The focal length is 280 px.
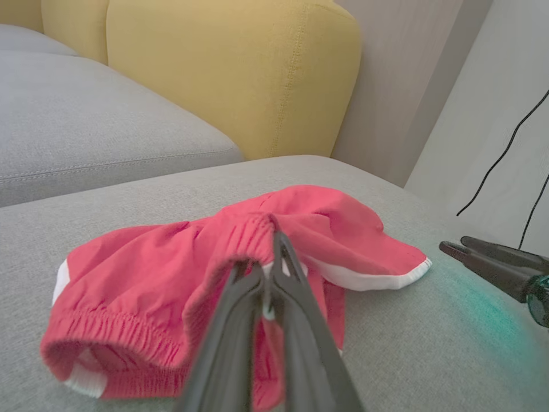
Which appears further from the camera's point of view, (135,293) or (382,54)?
(382,54)

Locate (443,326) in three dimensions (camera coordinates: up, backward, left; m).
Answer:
(-0.109, -0.248, -0.152)

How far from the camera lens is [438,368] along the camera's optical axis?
20.8 cm

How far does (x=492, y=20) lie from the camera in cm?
80.8

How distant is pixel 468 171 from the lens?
0.925m

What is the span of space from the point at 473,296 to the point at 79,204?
43.2cm

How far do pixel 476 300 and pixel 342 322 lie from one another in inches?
7.24

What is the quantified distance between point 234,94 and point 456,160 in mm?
750

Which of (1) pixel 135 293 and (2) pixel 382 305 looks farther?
(2) pixel 382 305

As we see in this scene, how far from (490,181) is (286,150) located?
66.7 centimetres

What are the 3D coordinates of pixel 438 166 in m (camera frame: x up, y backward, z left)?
(0.137, -0.984, -0.569)

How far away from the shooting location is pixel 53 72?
2.551 feet

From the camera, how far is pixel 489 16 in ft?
2.665

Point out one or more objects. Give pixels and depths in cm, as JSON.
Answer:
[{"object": "yellow backrest", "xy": [242, 74], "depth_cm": 71.3}]

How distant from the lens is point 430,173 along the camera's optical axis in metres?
1.010

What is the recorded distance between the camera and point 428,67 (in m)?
0.720

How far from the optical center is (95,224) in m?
0.253

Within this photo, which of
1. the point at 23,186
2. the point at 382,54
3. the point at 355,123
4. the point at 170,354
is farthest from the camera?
the point at 355,123
